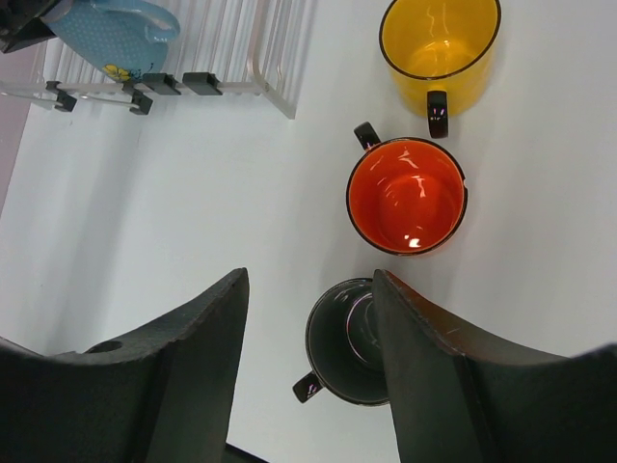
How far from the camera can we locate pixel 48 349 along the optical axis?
503 mm

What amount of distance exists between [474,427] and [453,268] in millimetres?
286

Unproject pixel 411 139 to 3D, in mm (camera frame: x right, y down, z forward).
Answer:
(70, -68, 270)

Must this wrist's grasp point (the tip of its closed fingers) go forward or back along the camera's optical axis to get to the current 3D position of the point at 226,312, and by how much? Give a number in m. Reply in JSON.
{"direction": "back", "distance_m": 0.036}

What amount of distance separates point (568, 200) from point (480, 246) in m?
0.08

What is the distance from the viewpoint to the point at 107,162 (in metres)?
0.51

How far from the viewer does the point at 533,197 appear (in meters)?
0.31

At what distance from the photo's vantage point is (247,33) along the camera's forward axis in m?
0.45

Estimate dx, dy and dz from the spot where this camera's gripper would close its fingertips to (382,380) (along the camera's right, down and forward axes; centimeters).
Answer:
(5.5, 9.7, 14.3)

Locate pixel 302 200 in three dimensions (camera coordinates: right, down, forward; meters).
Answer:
(-0.011, -0.035, 0.395)

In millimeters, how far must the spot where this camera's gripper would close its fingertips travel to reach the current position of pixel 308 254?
235

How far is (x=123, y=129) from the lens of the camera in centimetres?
50.3

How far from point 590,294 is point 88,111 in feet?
2.07

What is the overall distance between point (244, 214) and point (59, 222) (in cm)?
30.2

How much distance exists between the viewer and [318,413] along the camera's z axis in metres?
0.36

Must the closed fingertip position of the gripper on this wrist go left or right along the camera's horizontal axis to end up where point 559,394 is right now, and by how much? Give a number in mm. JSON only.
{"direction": "right", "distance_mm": 29}

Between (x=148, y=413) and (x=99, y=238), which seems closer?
(x=148, y=413)

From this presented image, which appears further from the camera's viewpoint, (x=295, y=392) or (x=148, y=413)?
(x=295, y=392)

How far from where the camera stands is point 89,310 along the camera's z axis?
0.49 m

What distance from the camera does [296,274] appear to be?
386 millimetres

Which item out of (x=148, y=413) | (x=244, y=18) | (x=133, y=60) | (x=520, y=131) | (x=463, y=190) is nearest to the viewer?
(x=148, y=413)

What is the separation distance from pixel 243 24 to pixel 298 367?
39.7cm

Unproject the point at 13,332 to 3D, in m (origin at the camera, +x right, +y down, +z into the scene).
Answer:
(-0.428, 0.140, 0.533)

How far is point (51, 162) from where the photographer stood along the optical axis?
0.55 meters

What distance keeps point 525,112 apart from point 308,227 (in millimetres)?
222

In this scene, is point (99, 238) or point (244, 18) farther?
point (99, 238)

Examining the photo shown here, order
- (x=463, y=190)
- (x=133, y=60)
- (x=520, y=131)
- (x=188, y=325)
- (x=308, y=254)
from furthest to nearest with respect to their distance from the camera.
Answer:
(x=133, y=60) → (x=308, y=254) → (x=520, y=131) → (x=463, y=190) → (x=188, y=325)
